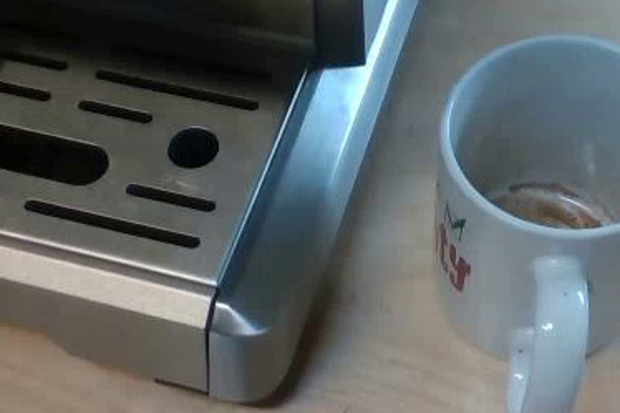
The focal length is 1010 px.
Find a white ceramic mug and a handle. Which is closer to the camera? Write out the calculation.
White ceramic mug: at (554, 111), depth: about 37.2 cm
Handle: at (547, 355), depth: about 30.8 cm
Depths: 30.8 < 37.2
Answer: handle
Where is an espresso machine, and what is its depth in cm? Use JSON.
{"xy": [90, 83], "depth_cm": 39.4}
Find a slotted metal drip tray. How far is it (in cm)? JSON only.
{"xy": [83, 131], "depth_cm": 38.2}
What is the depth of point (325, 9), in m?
0.380
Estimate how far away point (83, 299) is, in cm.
35.1
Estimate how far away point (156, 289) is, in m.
0.345
